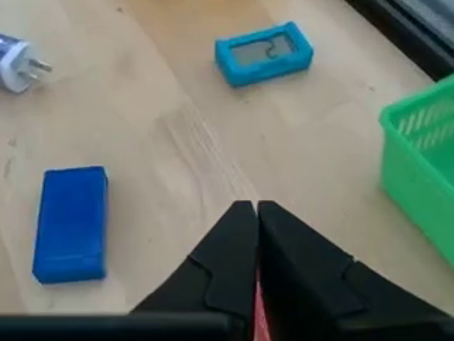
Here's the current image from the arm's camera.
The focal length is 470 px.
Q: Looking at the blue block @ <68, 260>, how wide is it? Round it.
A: approximately 4cm
